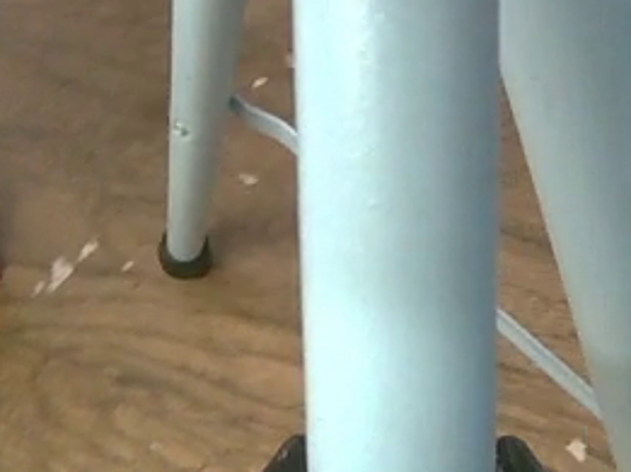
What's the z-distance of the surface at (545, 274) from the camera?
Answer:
Around 317 millimetres
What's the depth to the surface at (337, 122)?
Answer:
Around 60 millimetres
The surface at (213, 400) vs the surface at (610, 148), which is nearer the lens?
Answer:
The surface at (610, 148)
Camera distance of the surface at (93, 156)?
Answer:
Around 446 millimetres
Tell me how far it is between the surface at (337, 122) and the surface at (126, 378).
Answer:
Around 309 millimetres
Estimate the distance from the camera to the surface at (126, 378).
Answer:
Around 355 millimetres
